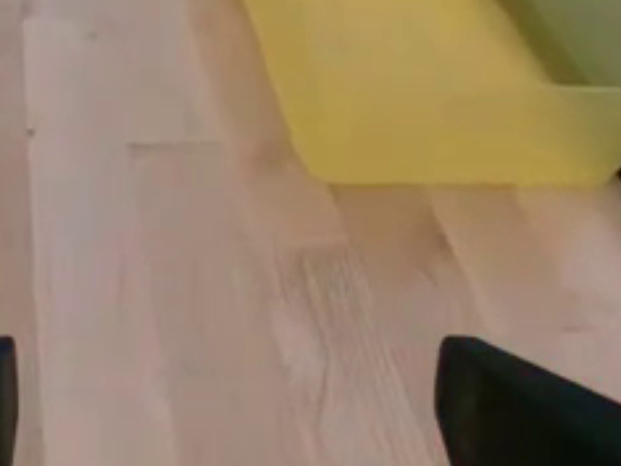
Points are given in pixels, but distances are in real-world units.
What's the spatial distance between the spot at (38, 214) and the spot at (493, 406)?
28.8 cm
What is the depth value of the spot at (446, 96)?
37.8 cm
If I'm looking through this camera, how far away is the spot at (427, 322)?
37.0 cm
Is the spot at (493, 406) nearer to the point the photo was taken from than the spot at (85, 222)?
yes
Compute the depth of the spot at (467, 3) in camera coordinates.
54.9 cm
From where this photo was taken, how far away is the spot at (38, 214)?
35.0 cm
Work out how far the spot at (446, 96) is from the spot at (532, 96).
4.0 cm
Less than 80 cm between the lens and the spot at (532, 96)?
yes
